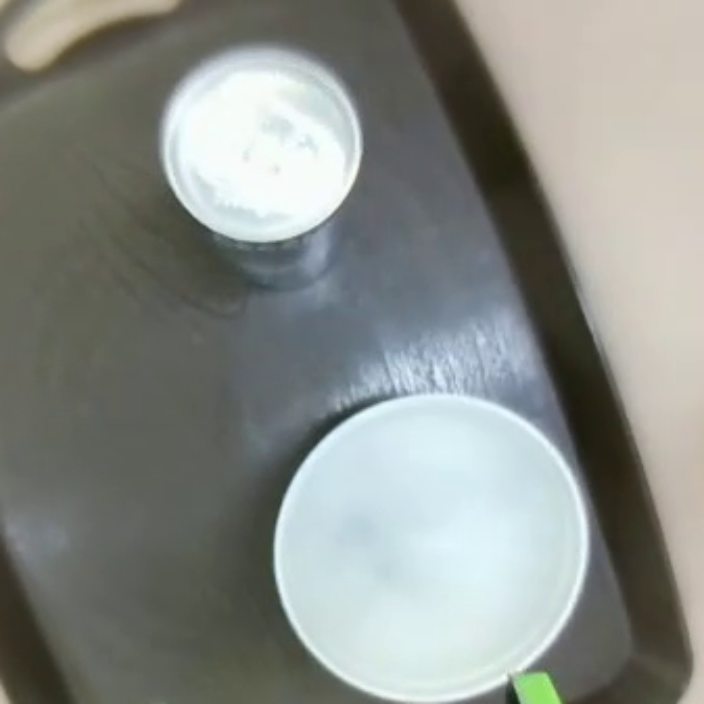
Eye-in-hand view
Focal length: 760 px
Q: Judging by the image, how wide do you think the bowl is?
A: I'd put it at 11.8 centimetres.
Q: how far between the can at (262, 136) and the bowl at (429, 550)
A: It's about 18.8 centimetres.
Q: please estimate depth for the bowl
A: About 31.1 centimetres.
